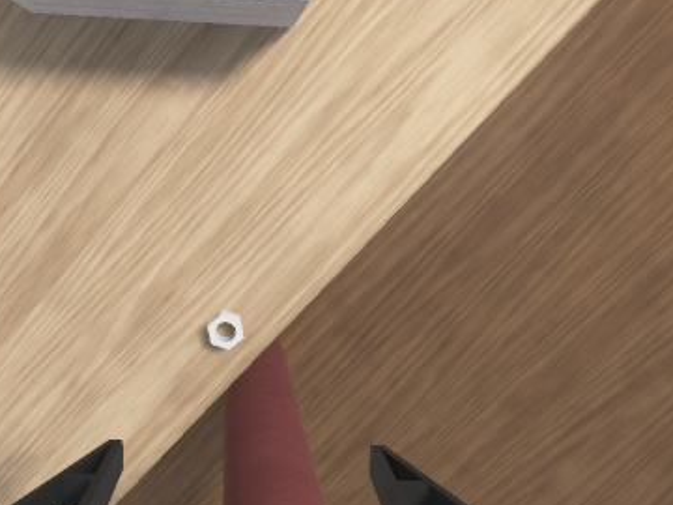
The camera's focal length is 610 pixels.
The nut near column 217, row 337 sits 9.1 in from the camera.
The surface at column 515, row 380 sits 37.5 in from the camera.
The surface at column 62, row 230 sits 8.6 in from the camera.
